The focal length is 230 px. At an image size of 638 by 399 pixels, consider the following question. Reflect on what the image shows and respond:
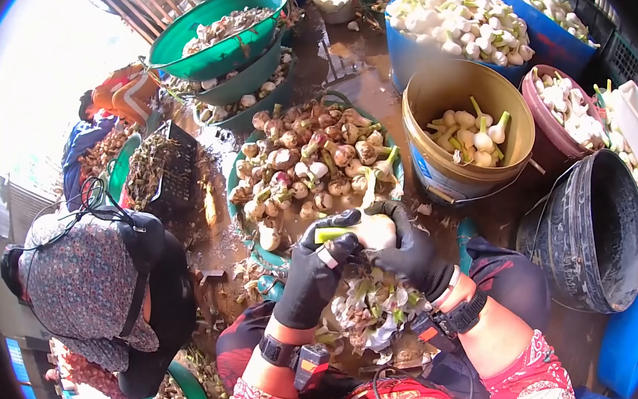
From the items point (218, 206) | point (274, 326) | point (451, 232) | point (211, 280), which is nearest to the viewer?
point (274, 326)

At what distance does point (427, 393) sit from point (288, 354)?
227 millimetres

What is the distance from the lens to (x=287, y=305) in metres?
0.256

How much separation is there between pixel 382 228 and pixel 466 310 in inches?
5.77

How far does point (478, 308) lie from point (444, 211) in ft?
1.652

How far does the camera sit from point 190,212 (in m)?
0.958

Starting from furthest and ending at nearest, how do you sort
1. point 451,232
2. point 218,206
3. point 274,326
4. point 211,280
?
1. point 218,206
2. point 211,280
3. point 451,232
4. point 274,326

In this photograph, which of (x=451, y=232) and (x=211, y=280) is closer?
(x=451, y=232)

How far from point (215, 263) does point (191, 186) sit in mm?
415

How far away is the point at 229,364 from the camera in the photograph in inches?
10.59

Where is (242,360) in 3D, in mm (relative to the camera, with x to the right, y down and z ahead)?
(-120, 240, 274)

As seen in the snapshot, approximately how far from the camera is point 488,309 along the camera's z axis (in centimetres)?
19.2

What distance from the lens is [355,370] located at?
1.894 ft

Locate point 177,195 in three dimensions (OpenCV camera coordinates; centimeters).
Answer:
(-62.4, -2.9, 88.5)

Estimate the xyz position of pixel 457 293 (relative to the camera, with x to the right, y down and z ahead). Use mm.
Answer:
(160, 107, 216)

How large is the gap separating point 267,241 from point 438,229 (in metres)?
0.508

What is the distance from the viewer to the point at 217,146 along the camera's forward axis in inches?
41.26

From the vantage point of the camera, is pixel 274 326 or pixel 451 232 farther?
pixel 451 232

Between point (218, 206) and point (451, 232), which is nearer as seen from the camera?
point (451, 232)

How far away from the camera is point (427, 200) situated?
67.5cm

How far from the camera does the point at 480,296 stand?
207 millimetres

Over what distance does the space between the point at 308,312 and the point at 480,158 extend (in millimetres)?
547

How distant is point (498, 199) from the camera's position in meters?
0.590
